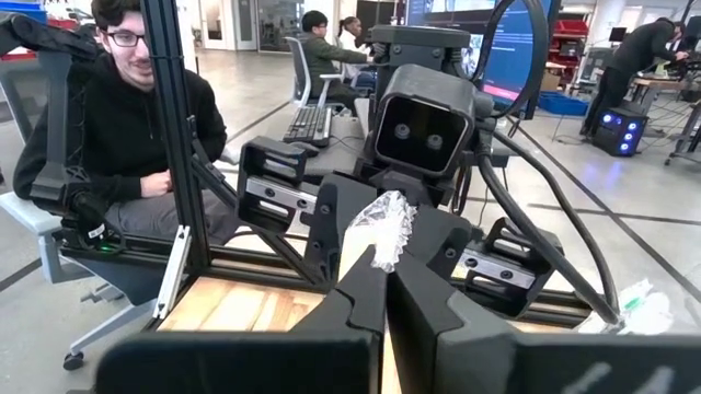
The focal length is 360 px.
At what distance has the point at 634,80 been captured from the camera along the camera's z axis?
13.665 feet

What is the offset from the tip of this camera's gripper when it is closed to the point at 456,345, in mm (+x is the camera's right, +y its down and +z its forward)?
(5, 4, -56)

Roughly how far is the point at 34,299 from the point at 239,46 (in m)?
4.924

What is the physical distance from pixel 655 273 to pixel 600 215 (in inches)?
29.25

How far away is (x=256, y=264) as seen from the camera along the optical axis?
0.685 meters

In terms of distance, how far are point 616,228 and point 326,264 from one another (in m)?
3.265

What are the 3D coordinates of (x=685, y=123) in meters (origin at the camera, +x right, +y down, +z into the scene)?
(4.375, -0.983, 4.624)

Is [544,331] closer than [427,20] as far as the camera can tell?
Yes

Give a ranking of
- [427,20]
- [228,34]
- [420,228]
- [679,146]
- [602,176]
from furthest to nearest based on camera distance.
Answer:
[228,34] > [679,146] > [602,176] > [427,20] > [420,228]

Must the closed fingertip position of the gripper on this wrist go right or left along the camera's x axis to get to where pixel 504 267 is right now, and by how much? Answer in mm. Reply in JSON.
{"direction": "right", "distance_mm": 75}

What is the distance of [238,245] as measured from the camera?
29.31 inches

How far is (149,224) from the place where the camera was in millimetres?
945

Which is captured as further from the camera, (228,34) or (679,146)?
(228,34)

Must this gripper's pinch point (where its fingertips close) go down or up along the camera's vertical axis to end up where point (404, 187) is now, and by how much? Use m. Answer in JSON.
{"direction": "up", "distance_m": 0.024}

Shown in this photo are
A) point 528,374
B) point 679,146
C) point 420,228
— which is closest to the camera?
point 528,374

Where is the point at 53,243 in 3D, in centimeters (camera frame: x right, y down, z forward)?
(-93.0, 14.2, 110.3)

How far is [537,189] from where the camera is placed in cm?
322.5

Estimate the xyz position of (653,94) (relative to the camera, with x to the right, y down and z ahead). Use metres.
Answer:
(3.614, -1.237, 4.215)

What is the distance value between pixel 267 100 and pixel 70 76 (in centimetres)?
445.8

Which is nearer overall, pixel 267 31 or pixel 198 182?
pixel 198 182

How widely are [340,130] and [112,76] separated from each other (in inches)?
27.15

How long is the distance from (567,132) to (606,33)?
1.609m

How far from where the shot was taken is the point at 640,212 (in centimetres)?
293.6

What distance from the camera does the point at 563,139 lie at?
15.106 ft

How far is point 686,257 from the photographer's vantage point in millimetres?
2396

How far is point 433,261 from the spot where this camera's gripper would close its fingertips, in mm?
82

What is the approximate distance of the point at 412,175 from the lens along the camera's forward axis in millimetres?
199
